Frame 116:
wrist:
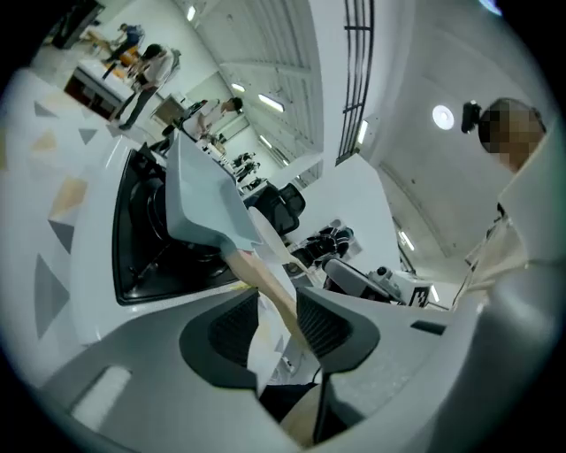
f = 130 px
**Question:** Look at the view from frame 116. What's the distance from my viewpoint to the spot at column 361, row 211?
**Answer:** around 3.0m

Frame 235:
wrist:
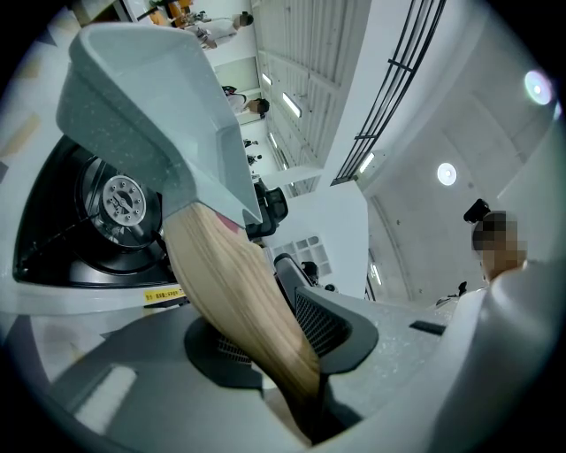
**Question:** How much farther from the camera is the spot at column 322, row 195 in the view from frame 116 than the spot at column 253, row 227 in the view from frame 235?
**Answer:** 2.2m

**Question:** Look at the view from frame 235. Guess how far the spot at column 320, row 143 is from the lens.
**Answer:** around 2.8m

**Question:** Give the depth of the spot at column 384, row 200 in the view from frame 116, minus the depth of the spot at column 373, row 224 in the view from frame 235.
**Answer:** -1.8m

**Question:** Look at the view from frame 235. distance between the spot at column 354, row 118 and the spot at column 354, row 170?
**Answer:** around 2.1m

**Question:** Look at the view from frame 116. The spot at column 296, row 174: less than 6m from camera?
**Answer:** yep

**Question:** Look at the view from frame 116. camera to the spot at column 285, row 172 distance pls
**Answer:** around 2.8m

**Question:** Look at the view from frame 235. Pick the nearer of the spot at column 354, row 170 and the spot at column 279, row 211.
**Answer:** the spot at column 279, row 211

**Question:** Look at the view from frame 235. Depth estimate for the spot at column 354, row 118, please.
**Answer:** around 1.6m

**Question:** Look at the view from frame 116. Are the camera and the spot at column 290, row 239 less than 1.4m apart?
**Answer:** nope

